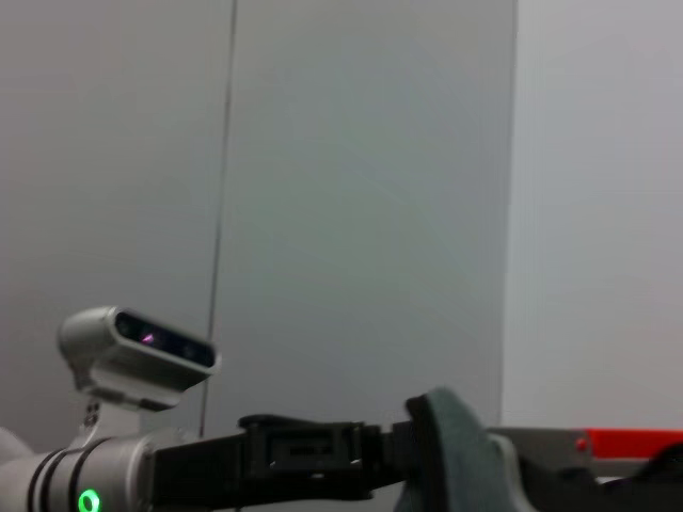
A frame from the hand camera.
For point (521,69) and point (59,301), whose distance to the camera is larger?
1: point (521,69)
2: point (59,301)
1: point (521,69)
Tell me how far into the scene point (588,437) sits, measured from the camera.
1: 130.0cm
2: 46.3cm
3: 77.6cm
2: 46.3cm
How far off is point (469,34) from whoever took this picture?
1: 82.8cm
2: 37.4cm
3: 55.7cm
1: 82.8cm
